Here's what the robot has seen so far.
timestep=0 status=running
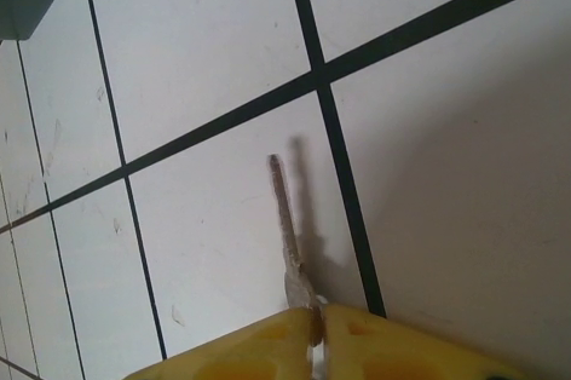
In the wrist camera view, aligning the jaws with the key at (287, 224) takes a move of 0.006 m to the left and 0.013 m up.
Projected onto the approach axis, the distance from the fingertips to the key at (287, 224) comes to 0.018 m.
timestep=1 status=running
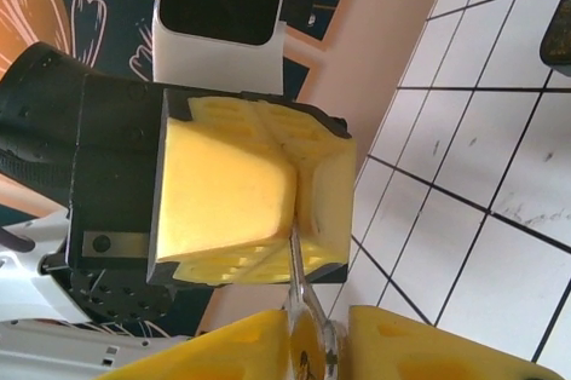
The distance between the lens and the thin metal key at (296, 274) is 0.094 m.
